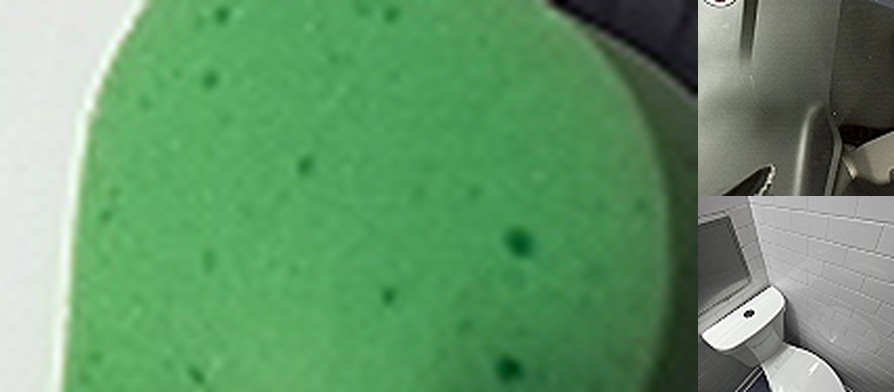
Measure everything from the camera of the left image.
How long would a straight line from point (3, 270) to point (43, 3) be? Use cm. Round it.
approx. 10cm
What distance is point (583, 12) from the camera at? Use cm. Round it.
approx. 56cm
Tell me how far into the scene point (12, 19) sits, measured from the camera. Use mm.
approx. 223mm
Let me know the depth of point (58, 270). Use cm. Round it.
approx. 23cm
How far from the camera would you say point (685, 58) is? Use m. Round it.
approx. 0.54m
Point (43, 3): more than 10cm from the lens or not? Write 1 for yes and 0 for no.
1
